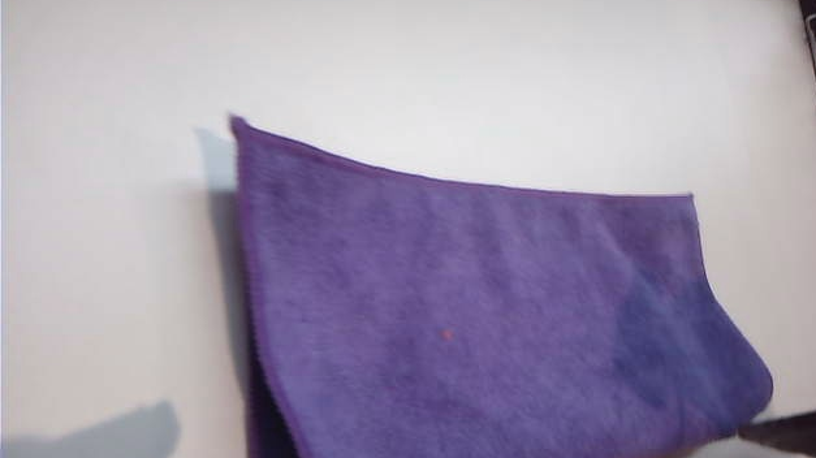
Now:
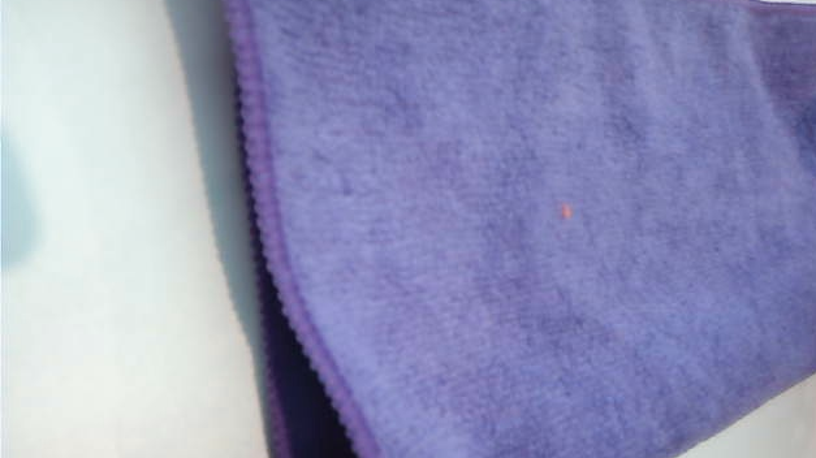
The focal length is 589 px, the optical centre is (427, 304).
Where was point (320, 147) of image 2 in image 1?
[296, 296]
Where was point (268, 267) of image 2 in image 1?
[258, 359]
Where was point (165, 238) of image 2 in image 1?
[207, 338]
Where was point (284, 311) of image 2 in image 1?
[266, 381]
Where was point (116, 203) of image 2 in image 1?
[185, 319]
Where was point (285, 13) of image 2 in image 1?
[285, 229]
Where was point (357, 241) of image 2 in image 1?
[310, 348]
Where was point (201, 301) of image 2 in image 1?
[220, 373]
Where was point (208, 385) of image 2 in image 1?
[217, 420]
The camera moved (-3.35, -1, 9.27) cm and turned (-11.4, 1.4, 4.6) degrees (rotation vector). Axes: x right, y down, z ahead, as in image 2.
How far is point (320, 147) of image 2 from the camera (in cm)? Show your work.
Same point in image 1: (296, 296)
Lens distortion: small
Corrected for the turn = (296, 296) rotated by (11.4, -1.4, -4.6) degrees = (273, 188)
Disparity in x = 273 - 320 = -47 px
Pixels from centre = 273 - 427 = -154 px
Depth = (focal length × move right - pixels from centre × move ahead) / disparity = (589 × (-3.35) - (-154) × 9.27) / (-47) = (-1973.15 - (-1427.58)) / (-47) = -545.57 / (-47) = 11.6 cm
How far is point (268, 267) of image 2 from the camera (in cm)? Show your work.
Same point in image 1: (258, 359)
Lens distortion: small
Corrected for the turn = (258, 359) rotated by (11.4, -1.4, -4.6) degrees = (243, 256)
Disparity in x = 243 - 268 = -25 px
Pixels from centre = 243 - 427 = -184 px
Depth = (focal length × move right - pixels from centre × move ahead) / disparity = (589 × (-3.35) - (-184) × 9.27) / (-25) = (-1973.15 - (-1705.68)) / (-25) = -267.47 / (-25) = 10.7 cm
